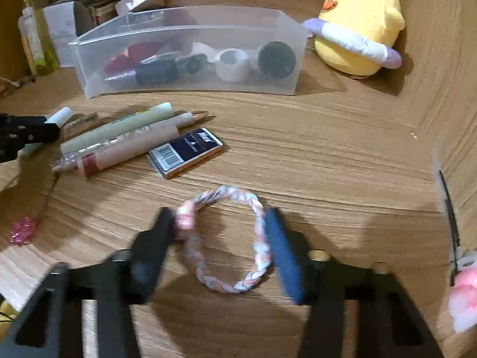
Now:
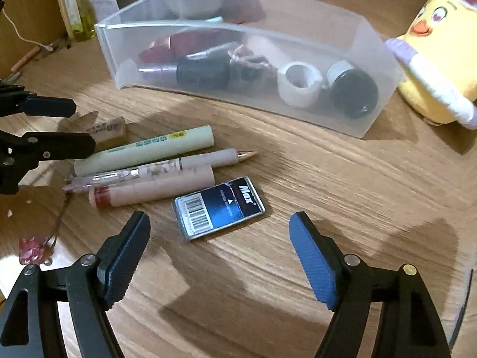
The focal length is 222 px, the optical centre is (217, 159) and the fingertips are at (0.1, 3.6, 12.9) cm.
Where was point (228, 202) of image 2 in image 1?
[192, 144]
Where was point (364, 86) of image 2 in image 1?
[281, 51]
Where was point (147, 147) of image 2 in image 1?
[121, 123]
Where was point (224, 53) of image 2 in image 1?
[170, 56]
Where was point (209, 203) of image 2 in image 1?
[177, 147]
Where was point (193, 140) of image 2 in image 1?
[157, 112]
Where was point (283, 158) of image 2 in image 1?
[229, 115]
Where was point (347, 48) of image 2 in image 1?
[268, 32]
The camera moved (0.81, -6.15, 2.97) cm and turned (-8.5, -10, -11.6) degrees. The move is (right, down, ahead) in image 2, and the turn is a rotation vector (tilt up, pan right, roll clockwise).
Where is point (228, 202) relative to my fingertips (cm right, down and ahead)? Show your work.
Match in image 1: (192, 144)
Lens distortion: small
With the camera's turn undone = (192, 144) rotated by (8.5, 10, 11.6) degrees = (238, 110)
Disparity in y = 110 - 202 = -92 px
Pixels from centre = 110 - 159 = -49 px
Depth = (focal length * move down - pixels from centre * move ahead) / disparity = (222 * (-6.15) - (-49) * 2.97) / (-92) = (-1365.3 - (-145.53)) / (-92) = -1219.77 / (-92) = 13.3 cm
Right of the camera = (x - centre x) * depth / focal length = (228 - 217) * 13.3 / 222 = 0.7 cm
Down from the camera = (y - centre y) * depth / focal length = (202 - 159) * 13.3 / 222 = 2.6 cm
From the fingertips = (right, down, depth) - fingertips = (0.7, 2.6, 13.3) - (0.1, 3.6, 12.9) = (0.6, -1.0, 0.4) cm
Between the fingers? maybe
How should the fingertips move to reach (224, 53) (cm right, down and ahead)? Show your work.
Match in image 1: (170, 56)
Lens distortion: too large to triangulate
Estimated depth ≈ 15.1 cm
Right of the camera ≈ 0.5 cm
Down from the camera ≈ -7.9 cm
From the fingertips = (right, down, depth) - fingertips = (0.5, -7.9, 15.1) - (0.1, 3.6, 12.9) = (0.4, -11.5, 2.2) cm
Between the fingers? no
